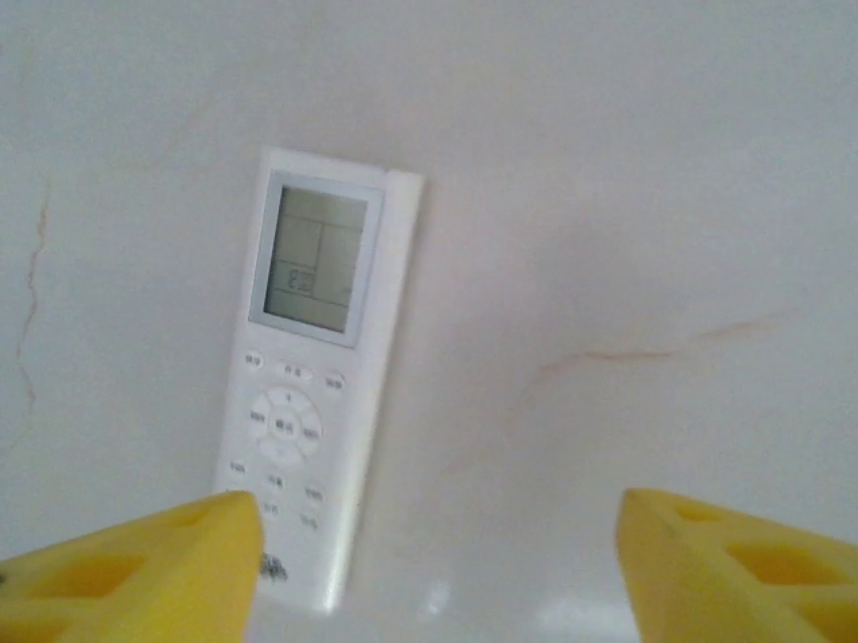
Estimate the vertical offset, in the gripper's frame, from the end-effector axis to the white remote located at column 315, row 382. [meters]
The gripper should go 0.023 meters down.
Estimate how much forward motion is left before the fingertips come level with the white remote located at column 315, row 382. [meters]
0.080 meters ahead.
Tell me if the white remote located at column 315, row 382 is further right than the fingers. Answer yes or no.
no
